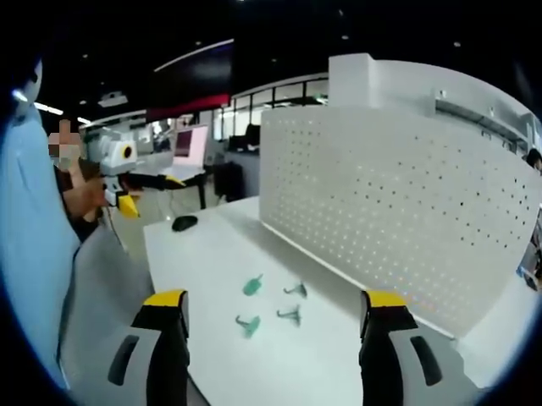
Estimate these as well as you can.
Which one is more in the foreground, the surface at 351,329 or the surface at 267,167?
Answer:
the surface at 351,329
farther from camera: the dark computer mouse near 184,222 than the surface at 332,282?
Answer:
yes
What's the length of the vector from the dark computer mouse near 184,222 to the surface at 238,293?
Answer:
13.2 inches
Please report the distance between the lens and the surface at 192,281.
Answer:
13.9 inches
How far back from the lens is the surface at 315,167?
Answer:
15.2 inches
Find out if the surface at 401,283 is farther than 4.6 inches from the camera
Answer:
yes
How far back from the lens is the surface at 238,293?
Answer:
13.3 inches
